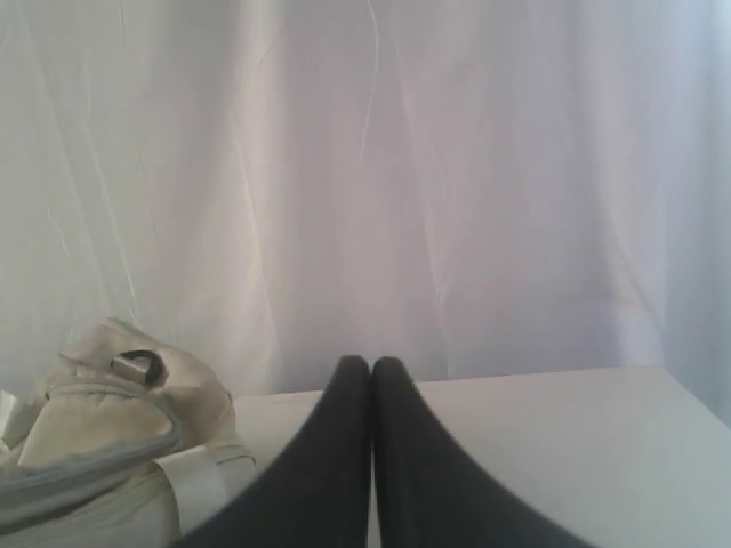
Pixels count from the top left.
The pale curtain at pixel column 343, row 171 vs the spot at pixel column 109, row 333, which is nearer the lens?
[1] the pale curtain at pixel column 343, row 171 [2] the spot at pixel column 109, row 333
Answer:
2
